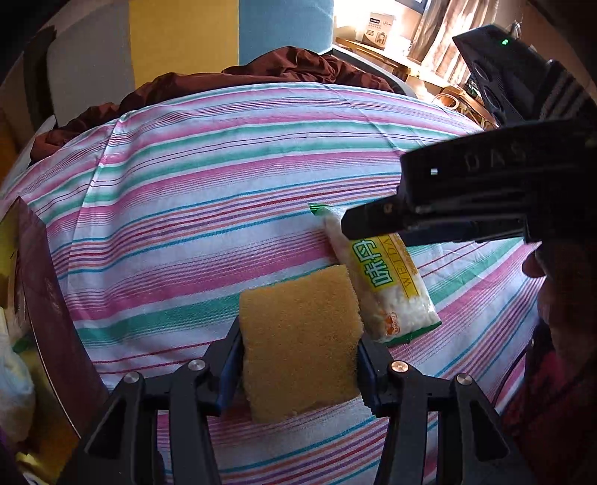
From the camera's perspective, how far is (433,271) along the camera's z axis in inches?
6.48

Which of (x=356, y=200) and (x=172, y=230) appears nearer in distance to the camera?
(x=172, y=230)

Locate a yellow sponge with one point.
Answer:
[298, 340]

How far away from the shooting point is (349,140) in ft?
0.77

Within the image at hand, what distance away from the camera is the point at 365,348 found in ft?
0.29

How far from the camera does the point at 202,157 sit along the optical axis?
189 millimetres

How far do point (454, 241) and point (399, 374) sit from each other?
106 millimetres

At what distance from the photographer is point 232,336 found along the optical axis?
0.09 m

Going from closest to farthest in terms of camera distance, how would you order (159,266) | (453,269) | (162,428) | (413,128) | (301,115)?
(162,428) < (159,266) < (453,269) < (301,115) < (413,128)

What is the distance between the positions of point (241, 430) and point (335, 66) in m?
0.74

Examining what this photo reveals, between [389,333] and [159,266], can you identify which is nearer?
[389,333]

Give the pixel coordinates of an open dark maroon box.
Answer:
(48, 298)

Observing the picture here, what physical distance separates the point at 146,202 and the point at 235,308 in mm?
121

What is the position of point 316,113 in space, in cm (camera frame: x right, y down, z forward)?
(2.6, -19.5, 25.8)

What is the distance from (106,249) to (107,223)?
0.097 feet

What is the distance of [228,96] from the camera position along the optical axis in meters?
0.26

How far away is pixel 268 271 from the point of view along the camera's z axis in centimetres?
14.5

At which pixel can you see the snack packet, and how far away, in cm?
[388,284], 12.7 cm

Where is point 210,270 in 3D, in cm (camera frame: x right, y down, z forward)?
(-5.5, 0.6, 13.9)

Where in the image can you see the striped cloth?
(208, 209)

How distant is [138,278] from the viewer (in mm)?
128
